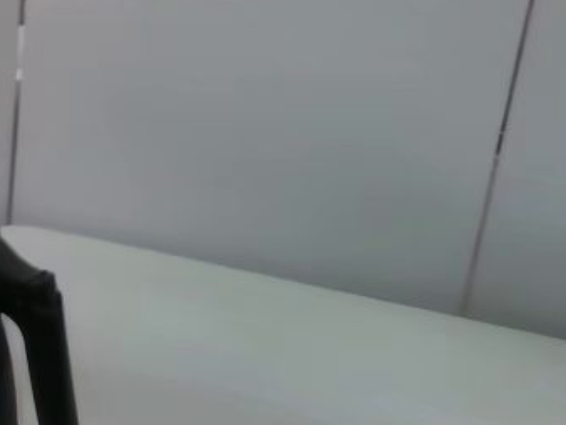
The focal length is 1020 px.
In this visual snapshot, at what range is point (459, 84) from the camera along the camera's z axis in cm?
79.4

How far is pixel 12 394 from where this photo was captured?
452 mm

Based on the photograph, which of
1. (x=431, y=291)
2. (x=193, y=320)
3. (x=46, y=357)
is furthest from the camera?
(x=431, y=291)

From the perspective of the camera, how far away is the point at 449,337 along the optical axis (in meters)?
0.76

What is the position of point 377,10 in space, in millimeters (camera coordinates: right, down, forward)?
(72, -154, 791)

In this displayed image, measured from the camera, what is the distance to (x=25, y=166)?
0.87 m

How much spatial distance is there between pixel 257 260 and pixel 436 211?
154 millimetres

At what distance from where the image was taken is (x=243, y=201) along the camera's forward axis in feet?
2.77

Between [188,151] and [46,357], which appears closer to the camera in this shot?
[46,357]

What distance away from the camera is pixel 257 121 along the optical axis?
32.54 inches

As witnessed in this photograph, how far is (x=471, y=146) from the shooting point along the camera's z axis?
80.5 cm

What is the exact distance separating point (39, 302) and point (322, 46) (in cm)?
43.8

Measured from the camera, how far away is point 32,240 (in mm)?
833

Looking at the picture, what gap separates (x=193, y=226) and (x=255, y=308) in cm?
13.1

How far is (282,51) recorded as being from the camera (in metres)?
0.81

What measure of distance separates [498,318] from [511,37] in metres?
0.23

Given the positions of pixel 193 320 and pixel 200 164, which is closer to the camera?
pixel 193 320

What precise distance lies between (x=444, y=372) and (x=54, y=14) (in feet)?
1.39

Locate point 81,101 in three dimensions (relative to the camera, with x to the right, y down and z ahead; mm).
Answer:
(-166, -92, 846)

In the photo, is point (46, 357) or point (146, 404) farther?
point (146, 404)

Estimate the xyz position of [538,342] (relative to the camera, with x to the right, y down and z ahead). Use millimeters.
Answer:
(194, 99, 775)

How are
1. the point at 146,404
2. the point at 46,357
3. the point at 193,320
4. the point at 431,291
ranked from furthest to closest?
the point at 431,291 → the point at 193,320 → the point at 146,404 → the point at 46,357

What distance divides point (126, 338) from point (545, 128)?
0.36 m
